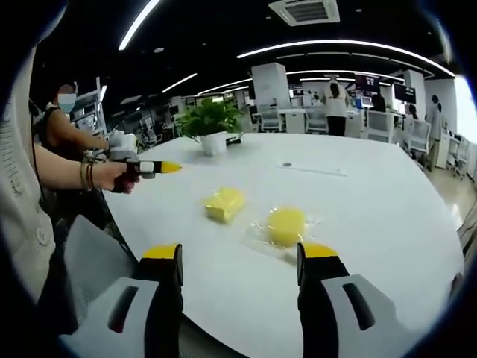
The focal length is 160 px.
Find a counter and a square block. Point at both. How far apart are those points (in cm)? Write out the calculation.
Counter: at (372, 217), depth ≈ 27.4 cm
Square block: at (224, 203), depth ≈ 38.5 cm
Difference in the image plane ≈ 36.3 cm
Depth difference = 38.5 - 27.4 = 11.1 cm
Straight-line distance = √(difference in the image plane² + depth difference²) = √(36.3² + 11.1²) = 38.0 cm
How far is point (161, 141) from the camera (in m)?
5.026
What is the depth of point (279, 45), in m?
2.970
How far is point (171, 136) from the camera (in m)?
5.100
